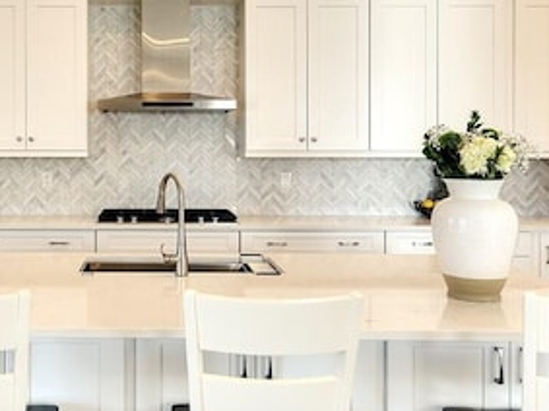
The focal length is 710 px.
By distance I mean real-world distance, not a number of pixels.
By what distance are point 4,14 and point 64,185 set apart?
1.18m

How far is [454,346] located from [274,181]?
2.69 meters

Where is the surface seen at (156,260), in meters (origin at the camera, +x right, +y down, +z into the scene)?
(-0.51, 0.24, 3.02)

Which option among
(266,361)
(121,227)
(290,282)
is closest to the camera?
(266,361)

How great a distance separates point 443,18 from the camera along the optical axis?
4.49 meters

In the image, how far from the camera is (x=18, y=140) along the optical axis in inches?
163

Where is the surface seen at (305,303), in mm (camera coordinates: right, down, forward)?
(60, 208, 1595)

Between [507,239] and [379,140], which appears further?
[379,140]

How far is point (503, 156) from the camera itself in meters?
2.27

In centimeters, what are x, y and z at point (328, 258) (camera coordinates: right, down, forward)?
(21, 21, 303)

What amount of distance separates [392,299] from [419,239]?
215 centimetres

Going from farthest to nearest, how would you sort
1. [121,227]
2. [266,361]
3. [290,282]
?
1. [121,227]
2. [290,282]
3. [266,361]

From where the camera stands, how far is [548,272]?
4.52m

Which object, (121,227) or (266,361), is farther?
(121,227)

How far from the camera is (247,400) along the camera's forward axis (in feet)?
5.36

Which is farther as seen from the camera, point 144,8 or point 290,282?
point 144,8

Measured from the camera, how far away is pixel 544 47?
4588 mm

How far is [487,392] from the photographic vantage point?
2247 mm

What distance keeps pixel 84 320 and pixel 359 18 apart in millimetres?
3099

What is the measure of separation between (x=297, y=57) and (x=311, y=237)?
1096mm

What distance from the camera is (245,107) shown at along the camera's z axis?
4.41m

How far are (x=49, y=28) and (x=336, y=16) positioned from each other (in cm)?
176

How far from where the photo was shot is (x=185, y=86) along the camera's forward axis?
442 cm
